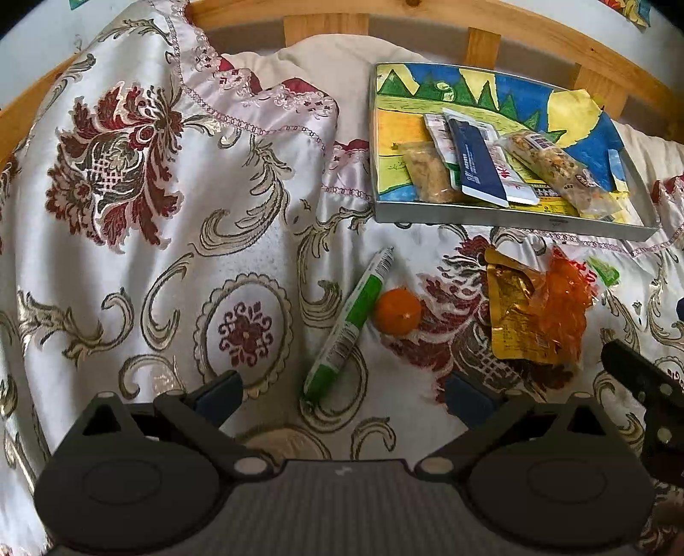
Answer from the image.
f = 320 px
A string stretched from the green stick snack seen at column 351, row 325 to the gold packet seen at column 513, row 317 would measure 5.0 inches.
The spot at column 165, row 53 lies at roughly 8.6 inches from the camera.
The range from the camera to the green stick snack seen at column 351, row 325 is 8.7 inches.
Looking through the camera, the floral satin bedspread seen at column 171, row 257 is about 8.8 inches away.
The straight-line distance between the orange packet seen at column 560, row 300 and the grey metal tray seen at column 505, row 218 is 3.8 inches.
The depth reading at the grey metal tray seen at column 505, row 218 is 10.6 inches.
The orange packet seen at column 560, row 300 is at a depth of 8.7 inches.
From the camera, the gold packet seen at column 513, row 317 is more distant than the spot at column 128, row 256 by 1.2 inches.
